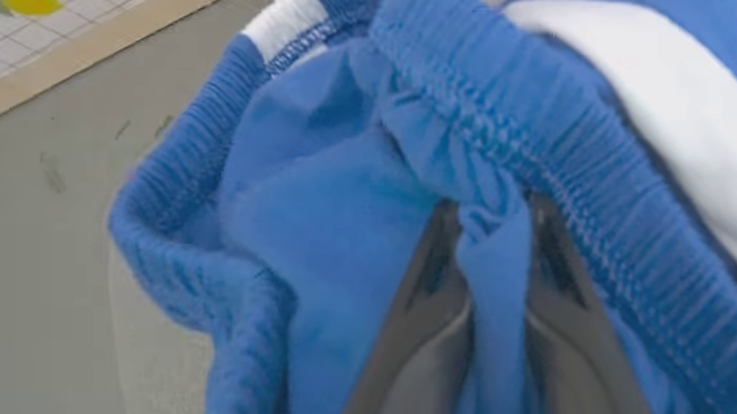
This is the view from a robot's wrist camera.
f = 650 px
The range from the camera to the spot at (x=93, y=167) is 105.4 cm.
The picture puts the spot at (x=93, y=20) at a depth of 99.1 cm.
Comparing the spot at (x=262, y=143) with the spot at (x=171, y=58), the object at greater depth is the spot at (x=171, y=58).
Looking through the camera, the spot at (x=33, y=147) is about 112.1 cm away.
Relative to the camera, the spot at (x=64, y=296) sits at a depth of 102.4 cm.
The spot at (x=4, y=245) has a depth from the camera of 110.3 cm.
